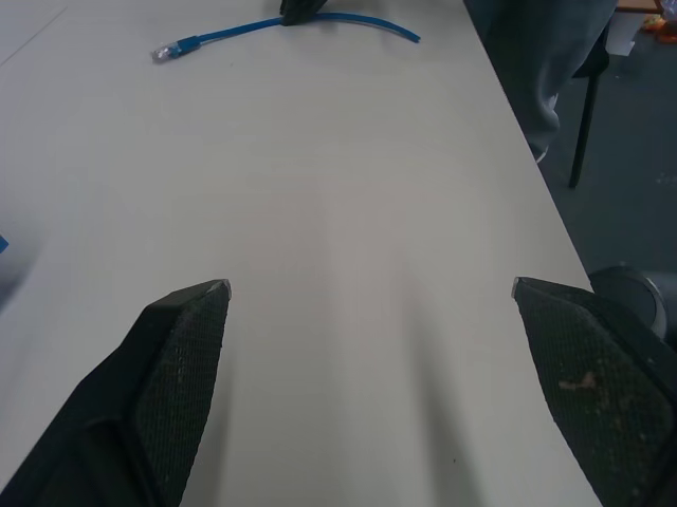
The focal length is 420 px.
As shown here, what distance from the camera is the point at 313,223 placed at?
0.726 feet

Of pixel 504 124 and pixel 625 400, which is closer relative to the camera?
pixel 625 400

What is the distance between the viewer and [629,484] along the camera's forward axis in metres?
0.063

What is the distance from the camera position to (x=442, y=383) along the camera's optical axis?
165mm

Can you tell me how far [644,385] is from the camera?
0.060 metres

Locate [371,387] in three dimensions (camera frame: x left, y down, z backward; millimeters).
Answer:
(-13, 52, -164)

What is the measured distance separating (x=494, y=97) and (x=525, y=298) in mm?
242

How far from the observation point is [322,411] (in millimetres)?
158

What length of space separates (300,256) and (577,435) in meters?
0.150

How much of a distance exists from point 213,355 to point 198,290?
1.4 centimetres

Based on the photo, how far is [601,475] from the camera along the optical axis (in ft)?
0.227

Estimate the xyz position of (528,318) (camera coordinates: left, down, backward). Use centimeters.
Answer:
(-4.4, 1.5, -9.7)

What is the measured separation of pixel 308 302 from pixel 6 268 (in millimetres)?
156

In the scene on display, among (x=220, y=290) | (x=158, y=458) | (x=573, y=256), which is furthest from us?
(x=573, y=256)

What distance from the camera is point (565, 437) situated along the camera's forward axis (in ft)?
0.261

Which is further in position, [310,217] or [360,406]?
[310,217]

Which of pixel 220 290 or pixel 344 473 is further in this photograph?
pixel 344 473

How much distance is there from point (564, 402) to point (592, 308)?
20 mm

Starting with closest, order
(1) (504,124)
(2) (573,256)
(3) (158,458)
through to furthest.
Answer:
(3) (158,458), (2) (573,256), (1) (504,124)

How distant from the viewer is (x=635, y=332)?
68 millimetres

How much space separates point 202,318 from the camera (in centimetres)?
8.4

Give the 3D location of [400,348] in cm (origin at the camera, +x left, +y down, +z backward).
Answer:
(-2.6, 3.9, -17.5)
